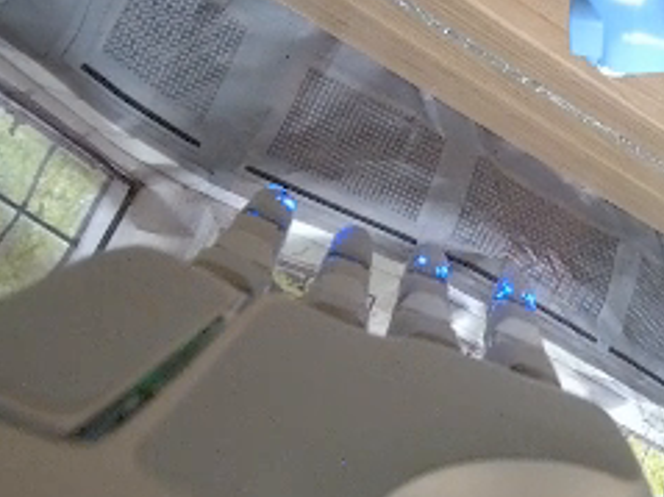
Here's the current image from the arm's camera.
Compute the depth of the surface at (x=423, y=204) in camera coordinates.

Roughly 65.9 centimeters

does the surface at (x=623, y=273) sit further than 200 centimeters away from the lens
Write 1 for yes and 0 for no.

0

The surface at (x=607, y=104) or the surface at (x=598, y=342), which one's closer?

The surface at (x=607, y=104)

